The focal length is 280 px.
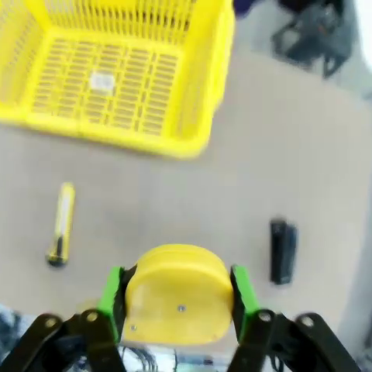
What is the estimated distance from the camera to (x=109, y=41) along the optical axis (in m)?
0.47

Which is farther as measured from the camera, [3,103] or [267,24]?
[267,24]

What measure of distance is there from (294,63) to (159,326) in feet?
5.05

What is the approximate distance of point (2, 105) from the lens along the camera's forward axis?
37.8 cm

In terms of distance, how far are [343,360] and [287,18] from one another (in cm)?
198.1

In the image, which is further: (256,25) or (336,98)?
(256,25)

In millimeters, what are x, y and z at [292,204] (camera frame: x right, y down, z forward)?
(205, 36, 515)

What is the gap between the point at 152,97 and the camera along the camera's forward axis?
480 millimetres

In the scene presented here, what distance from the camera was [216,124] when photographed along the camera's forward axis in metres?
0.50

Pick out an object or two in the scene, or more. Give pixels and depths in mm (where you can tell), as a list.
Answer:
- basket (20, 107)
- tape measure (179, 294): 121 mm

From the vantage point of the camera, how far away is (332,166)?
533 millimetres

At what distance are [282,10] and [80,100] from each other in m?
1.71

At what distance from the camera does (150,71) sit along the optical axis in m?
0.48

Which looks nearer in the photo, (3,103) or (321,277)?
(3,103)

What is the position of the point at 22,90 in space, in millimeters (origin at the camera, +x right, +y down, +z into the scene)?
(-290, -174, 426)

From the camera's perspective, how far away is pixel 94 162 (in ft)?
1.53

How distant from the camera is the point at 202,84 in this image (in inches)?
12.95

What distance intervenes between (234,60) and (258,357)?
53.0 centimetres
